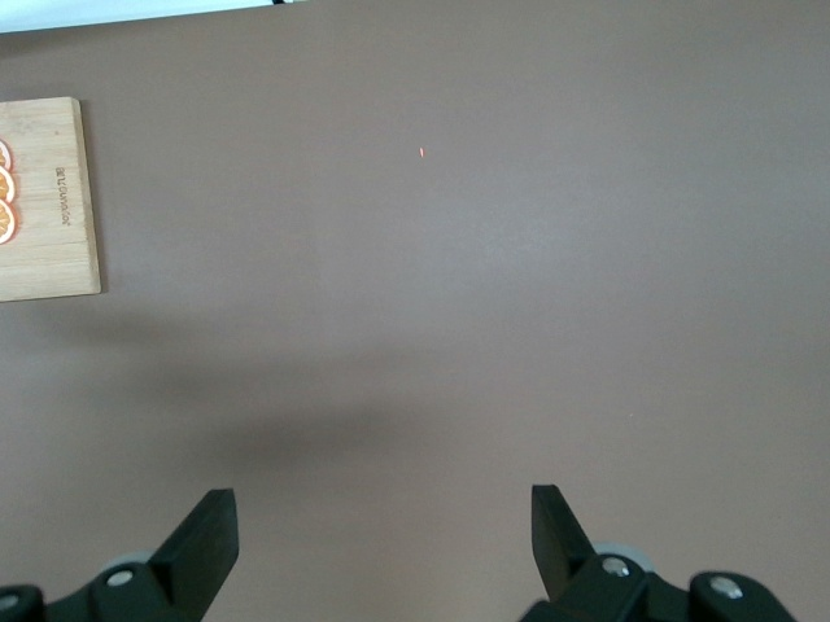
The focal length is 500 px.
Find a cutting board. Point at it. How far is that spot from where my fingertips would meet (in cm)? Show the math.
Where the fingertips would meet: at (385, 495), depth ≈ 16.4 cm
Cutting board: at (47, 230), depth ≈ 61.1 cm
Forward = object depth − fingertip depth = 61.1 − 16.4 = 44.7 cm
Right of the fingertips ≈ -44.5 cm
Down from the fingertips ≈ -16.2 cm
Straight-line distance = √(forward² + right² + down²) = √(44.7² + (-44.5)² + (-16.2)²) = 65.1 cm
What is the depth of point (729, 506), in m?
0.633
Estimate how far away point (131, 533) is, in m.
0.656
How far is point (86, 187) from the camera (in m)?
0.617
